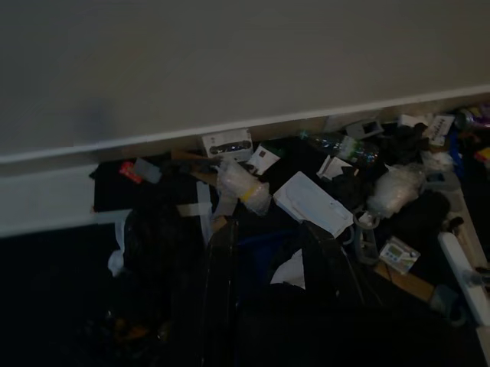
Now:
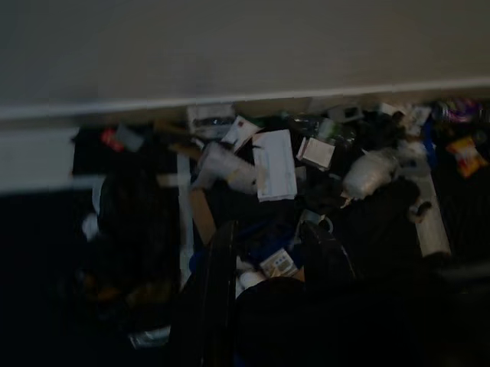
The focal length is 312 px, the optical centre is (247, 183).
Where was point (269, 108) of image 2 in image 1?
[286, 129]
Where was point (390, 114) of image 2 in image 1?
[411, 126]
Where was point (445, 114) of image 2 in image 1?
[470, 121]
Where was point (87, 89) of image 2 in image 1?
[104, 128]
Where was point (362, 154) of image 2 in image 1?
[386, 171]
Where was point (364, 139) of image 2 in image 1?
[386, 154]
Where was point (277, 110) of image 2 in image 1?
[294, 131]
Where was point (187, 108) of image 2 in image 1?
[203, 136]
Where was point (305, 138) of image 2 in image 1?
[328, 158]
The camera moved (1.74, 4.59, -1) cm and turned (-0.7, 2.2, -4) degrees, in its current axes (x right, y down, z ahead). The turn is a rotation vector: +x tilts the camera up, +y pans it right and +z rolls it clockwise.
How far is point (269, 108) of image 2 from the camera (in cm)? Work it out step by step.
In image 1: (286, 129)
Lens distortion: small
Corrected for the turn = (286, 129) rotated by (0.7, -2.2, 4) degrees = (278, 128)
Parallax in y = 128 - 108 = 20 px
Pixels from centre = 128 - 183 = -55 px
Depth = (focal length * move down - pixels from centre * move ahead) / parallax = (312 * 4.59 - (-55) * (-1)) / 20 = (1432.08 - 55) / 20 = 1377.08 / 20 = 68.9 cm
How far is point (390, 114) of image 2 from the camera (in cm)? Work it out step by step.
In image 1: (411, 126)
Lens distortion: small
Corrected for the turn = (411, 126) rotated by (0.7, -2.2, 4) degrees = (400, 134)
Parallax in y = 134 - 114 = 20 px
Pixels from centre = 134 - 183 = -49 px
Depth = (focal length * move down - pixels from centre * move ahead) / parallax = (312 * 4.59 - (-49) * (-1)) / 20 = (1432.08 - 49) / 20 = 1383.08 / 20 = 69.2 cm
